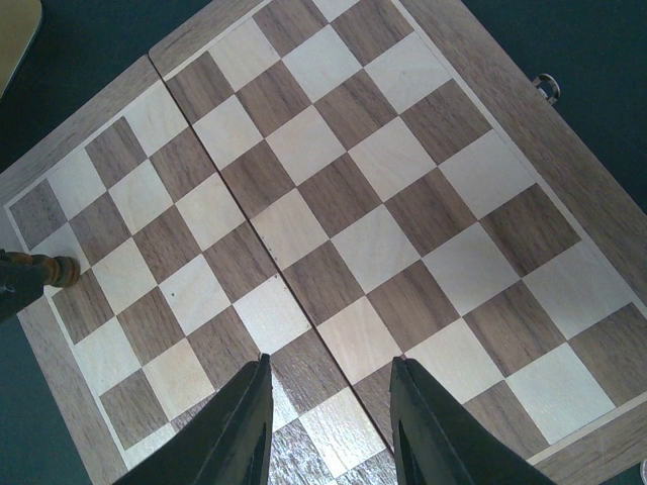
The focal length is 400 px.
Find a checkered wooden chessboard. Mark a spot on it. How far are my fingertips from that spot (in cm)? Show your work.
Where the fingertips would meet: pixel (330, 381), depth ≈ 9.6 cm
Checkered wooden chessboard: pixel (338, 204), depth ≈ 18.7 cm
Forward = object depth − fingertip depth = 18.7 − 9.6 = 9.1 cm
Right of the fingertips ≈ 0.6 cm
Down from the fingertips ≈ -5.2 cm
Total distance = √(forward² + right² + down²) = √(9.1² + 0.6² + (-5.2)²) = 10.5 cm
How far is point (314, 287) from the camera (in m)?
0.185
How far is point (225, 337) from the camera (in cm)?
19.2
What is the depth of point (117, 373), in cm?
20.3
